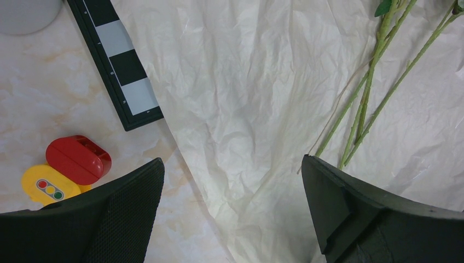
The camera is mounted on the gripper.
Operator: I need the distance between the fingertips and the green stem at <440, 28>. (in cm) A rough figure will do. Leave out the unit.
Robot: 43
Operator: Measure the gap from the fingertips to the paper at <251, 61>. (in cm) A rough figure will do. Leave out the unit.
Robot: 19
